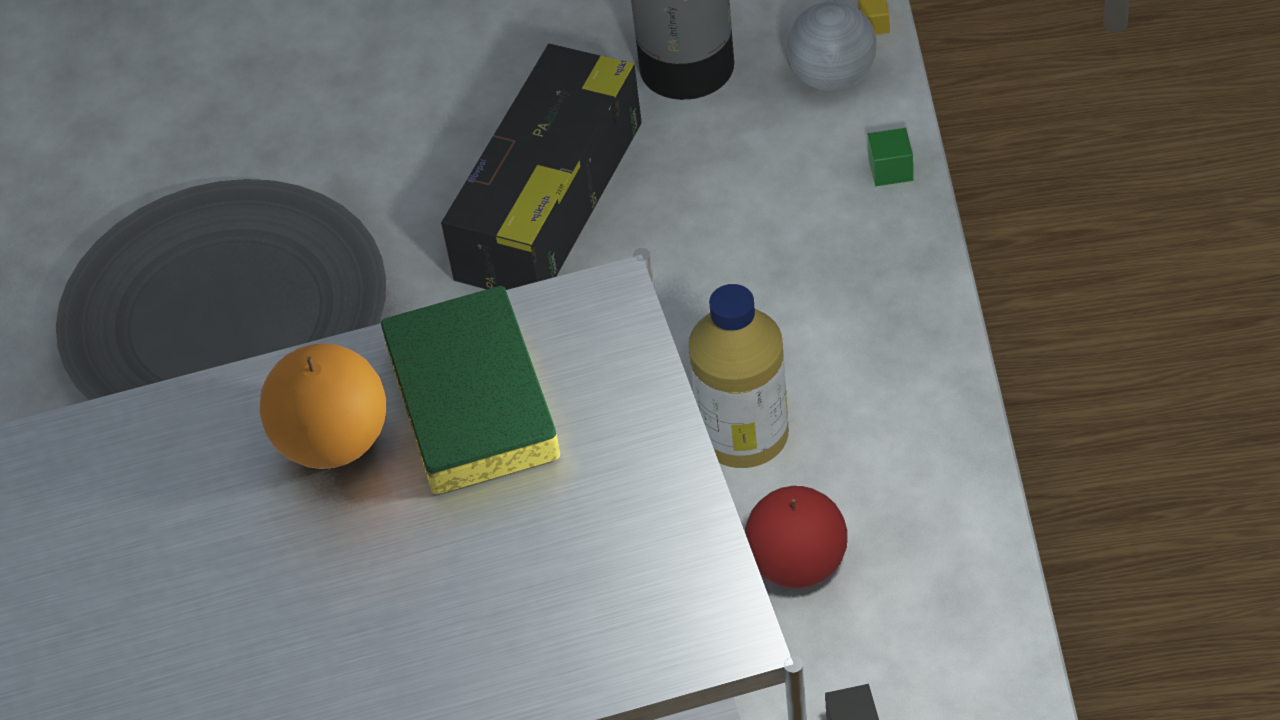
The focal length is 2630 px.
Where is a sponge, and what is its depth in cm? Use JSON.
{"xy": [470, 390], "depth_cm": 147.3}
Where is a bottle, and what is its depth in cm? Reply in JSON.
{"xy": [740, 379], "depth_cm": 176.9}
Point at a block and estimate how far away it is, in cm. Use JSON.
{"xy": [876, 14], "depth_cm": 208.7}
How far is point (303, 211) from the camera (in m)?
2.018
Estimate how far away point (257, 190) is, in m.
2.032
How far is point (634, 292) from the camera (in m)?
1.542
